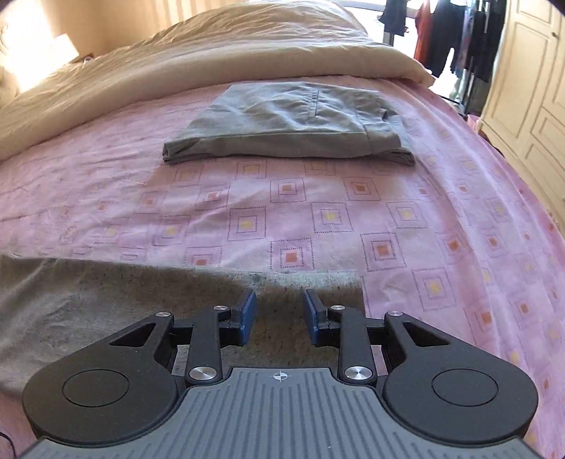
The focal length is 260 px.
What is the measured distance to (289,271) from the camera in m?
0.22

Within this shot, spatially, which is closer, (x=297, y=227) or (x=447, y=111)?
(x=297, y=227)

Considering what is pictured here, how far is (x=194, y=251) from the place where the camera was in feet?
0.78

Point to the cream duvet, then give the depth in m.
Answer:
(212, 46), 0.638 m

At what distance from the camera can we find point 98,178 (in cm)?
33.6

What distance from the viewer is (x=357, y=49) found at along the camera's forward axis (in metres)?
0.50

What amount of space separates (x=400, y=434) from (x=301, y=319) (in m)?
0.12

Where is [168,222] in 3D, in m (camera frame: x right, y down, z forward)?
(-0.119, -0.013, 0.264)

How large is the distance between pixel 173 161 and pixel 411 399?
0.36m

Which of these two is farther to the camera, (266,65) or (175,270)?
(266,65)

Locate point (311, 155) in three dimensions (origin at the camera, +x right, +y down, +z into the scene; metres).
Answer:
(0.040, -0.097, 0.309)

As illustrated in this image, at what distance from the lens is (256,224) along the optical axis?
0.26m

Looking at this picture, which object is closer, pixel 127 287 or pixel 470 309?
pixel 470 309

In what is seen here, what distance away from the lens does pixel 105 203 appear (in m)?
0.30

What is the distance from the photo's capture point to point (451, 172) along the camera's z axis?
11.86 inches

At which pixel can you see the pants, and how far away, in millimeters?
(106, 299), 199 millimeters

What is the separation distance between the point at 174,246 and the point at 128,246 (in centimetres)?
5.7

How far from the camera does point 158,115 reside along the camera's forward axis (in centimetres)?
46.0

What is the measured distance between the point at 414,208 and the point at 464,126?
1.085 ft
